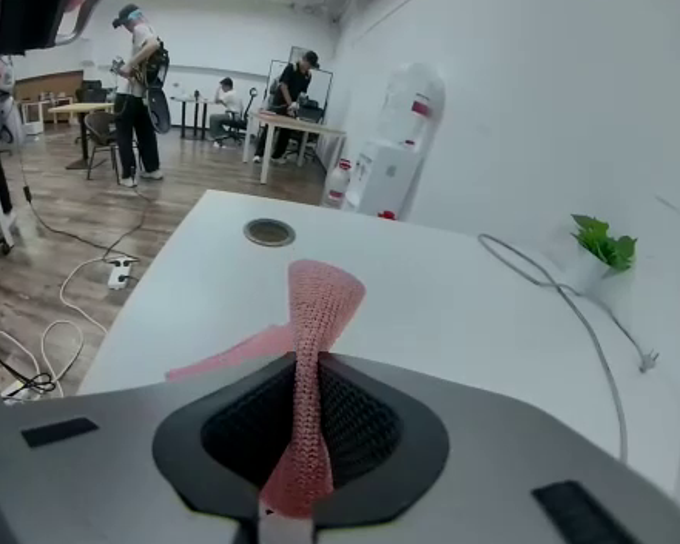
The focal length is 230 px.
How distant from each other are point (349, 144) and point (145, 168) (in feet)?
7.42

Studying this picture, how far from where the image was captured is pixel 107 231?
1191 mm

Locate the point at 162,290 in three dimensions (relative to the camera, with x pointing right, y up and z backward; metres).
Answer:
(-0.153, -0.020, -0.173)

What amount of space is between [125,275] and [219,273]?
1293 mm

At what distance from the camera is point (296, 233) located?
1.031 ft

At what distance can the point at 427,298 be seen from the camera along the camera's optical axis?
283 millimetres

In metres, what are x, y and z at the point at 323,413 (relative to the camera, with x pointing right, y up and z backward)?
(-0.007, -0.064, -0.098)

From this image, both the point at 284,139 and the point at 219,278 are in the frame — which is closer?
the point at 219,278

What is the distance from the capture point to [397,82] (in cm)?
102.4

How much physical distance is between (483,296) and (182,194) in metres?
2.38

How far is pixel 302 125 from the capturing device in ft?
7.16

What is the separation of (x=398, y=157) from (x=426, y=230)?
928 mm

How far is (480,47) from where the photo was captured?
737 mm

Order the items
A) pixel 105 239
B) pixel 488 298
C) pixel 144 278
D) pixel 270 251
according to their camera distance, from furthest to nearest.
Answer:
1. pixel 105 239
2. pixel 488 298
3. pixel 270 251
4. pixel 144 278

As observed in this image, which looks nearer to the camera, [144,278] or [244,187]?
[144,278]

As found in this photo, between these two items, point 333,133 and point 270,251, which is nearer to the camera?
point 270,251

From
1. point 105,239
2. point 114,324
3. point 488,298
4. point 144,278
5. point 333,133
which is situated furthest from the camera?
point 333,133

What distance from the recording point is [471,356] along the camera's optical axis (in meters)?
0.22

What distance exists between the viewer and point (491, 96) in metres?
0.76

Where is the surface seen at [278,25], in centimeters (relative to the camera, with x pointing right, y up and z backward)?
(-100.1, 436.6, -275.0)

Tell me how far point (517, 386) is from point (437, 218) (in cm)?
104.0

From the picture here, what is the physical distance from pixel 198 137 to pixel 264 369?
498.8 centimetres

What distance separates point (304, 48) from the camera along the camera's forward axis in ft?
10.16
